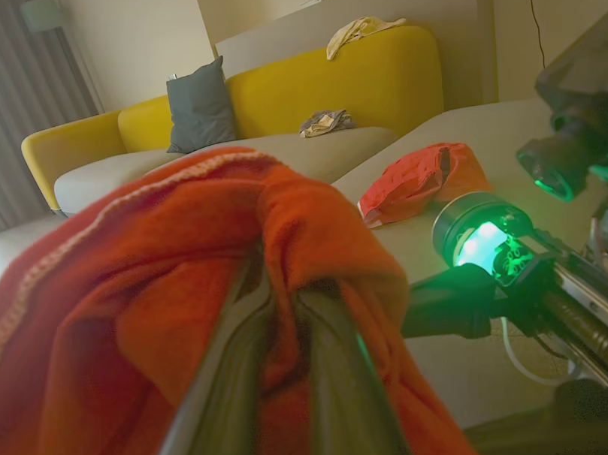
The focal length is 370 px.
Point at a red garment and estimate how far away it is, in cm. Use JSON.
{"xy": [436, 173], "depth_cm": 53.3}
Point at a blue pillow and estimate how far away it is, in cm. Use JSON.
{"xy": [198, 98], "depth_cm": 180.2}
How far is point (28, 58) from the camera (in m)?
2.867
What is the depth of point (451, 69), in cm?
137.2
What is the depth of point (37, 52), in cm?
290.5
